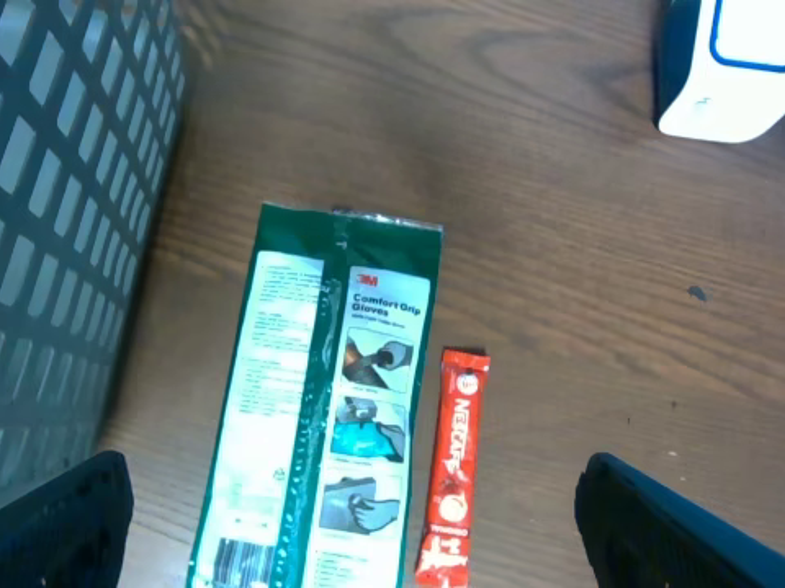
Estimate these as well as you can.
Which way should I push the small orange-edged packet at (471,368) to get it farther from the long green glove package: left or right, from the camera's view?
Right.
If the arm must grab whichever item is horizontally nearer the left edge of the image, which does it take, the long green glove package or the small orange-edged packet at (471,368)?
The long green glove package.
